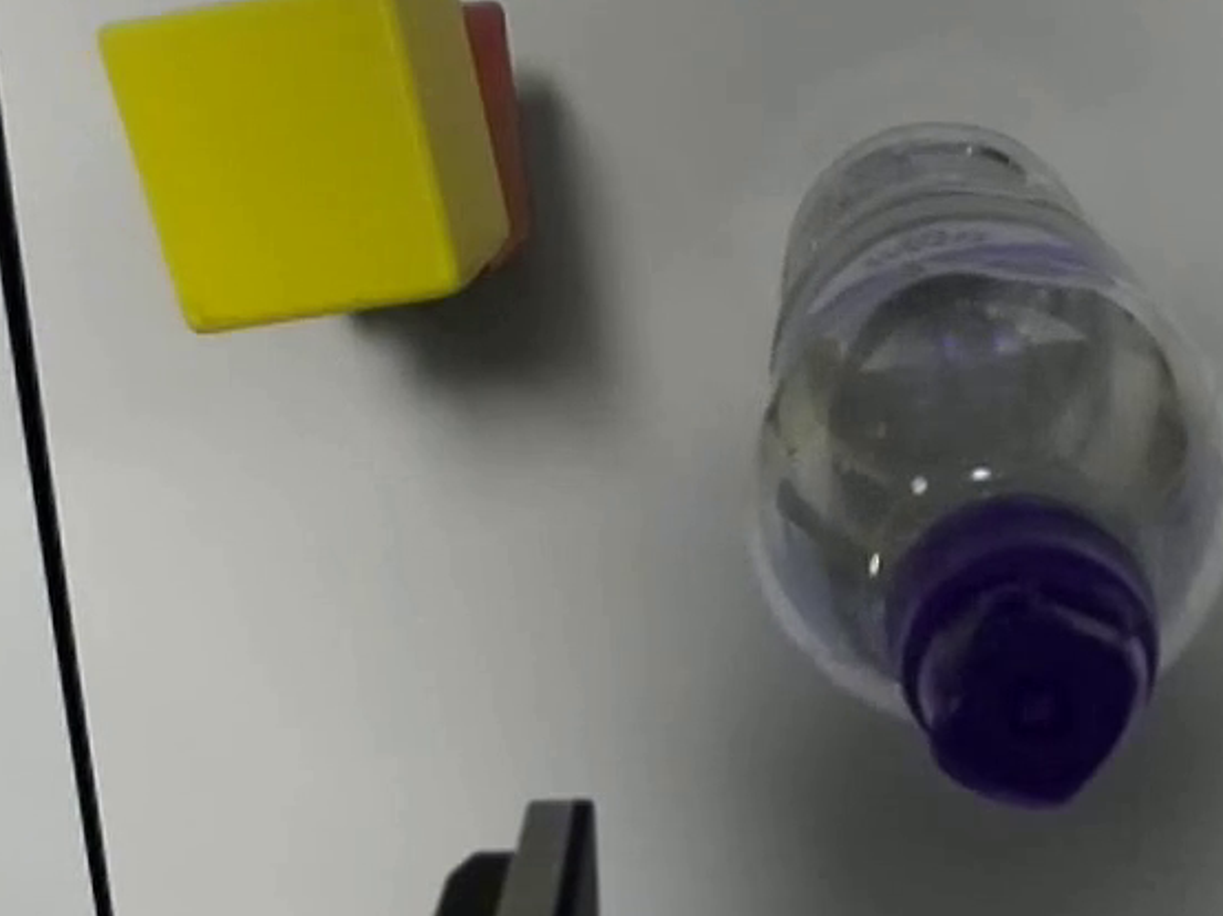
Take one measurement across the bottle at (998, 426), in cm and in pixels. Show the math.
Physical size ~ 7.2 cm
Endpoints: (808, 652), (1127, 275)
Apparent size = sqrt((1127 - 808)**2 + (652 - 275)**2) = 494 px
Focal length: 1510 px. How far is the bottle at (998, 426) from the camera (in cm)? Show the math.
Distance from the camera = focal length * physical size / apparent size = 1510 * 7.2 / 494 = 22.0 cm
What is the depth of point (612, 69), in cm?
37.7
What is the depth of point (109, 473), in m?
0.434
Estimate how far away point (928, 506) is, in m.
0.204
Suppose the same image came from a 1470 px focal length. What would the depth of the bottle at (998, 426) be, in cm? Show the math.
Distance from the camera = focal length * physical size / apparent size = 1470 * 7.2 / 494 = 21.4 cm
